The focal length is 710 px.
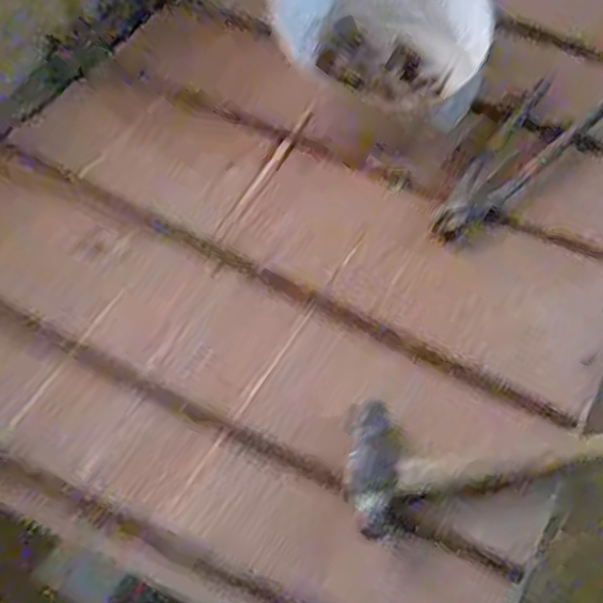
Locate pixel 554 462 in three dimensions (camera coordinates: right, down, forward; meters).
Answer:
(0.171, 0.110, 0.458)

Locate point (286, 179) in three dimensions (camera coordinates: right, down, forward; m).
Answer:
(-0.009, -0.109, 0.667)

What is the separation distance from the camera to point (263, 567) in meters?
0.467

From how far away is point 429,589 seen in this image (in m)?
0.441

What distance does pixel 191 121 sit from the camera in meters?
0.715

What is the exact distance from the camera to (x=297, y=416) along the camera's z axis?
527 mm

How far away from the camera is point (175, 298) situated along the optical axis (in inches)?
23.78

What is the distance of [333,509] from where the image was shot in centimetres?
48.4

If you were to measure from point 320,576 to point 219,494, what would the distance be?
9.0 centimetres

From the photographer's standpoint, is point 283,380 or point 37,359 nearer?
point 283,380

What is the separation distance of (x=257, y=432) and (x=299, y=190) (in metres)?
0.239

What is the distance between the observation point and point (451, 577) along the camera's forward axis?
0.441 metres

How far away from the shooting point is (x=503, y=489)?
17.92 inches

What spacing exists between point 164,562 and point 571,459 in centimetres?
27.2

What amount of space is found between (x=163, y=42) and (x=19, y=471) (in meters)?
0.436

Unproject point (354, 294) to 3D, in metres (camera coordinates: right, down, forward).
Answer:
(0.044, -0.006, 0.571)

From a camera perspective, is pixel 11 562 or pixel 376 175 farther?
pixel 376 175

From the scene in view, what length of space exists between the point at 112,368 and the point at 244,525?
0.524 feet

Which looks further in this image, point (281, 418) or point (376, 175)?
point (376, 175)

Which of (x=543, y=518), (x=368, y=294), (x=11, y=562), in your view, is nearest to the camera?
(x=543, y=518)

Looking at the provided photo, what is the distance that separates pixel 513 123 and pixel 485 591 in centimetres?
42.0

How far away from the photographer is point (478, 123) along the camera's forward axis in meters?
0.644

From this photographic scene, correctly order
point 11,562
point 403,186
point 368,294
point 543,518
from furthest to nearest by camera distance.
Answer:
point 403,186, point 368,294, point 11,562, point 543,518
